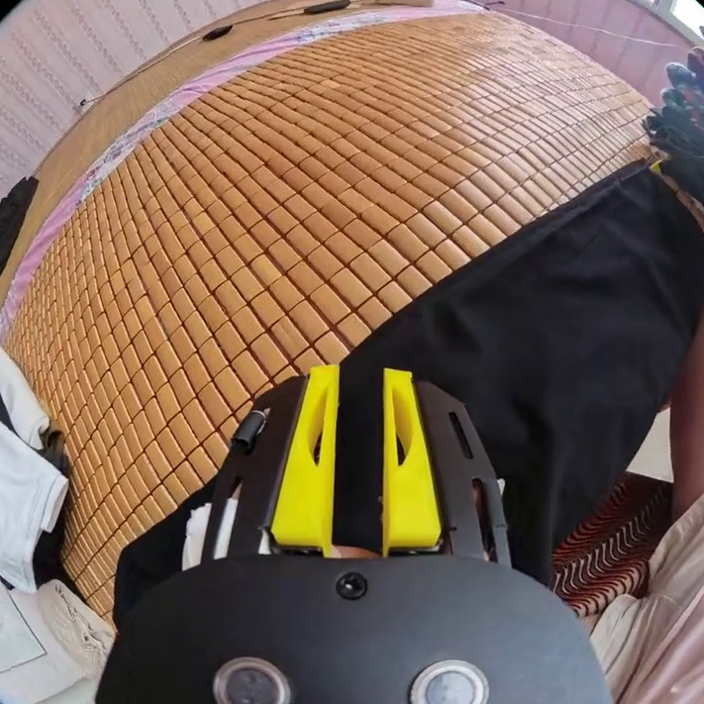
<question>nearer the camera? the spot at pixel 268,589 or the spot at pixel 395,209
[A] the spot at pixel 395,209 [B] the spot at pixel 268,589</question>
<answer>[B] the spot at pixel 268,589</answer>
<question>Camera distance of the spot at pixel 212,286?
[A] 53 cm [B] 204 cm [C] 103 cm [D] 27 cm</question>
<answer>[D] 27 cm</answer>
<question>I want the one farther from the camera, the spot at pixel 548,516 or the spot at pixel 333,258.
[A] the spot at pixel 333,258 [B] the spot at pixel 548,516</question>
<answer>[A] the spot at pixel 333,258</answer>
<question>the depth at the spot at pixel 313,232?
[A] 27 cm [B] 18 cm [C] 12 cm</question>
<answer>[A] 27 cm</answer>
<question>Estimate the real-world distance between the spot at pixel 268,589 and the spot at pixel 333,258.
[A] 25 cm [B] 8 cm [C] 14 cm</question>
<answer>[A] 25 cm</answer>
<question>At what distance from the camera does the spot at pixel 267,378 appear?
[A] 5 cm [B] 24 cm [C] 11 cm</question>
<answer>[B] 24 cm</answer>
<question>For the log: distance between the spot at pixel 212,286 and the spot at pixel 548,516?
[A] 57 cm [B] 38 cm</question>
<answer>[B] 38 cm</answer>
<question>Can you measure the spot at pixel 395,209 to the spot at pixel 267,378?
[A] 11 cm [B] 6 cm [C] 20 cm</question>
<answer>[C] 20 cm</answer>
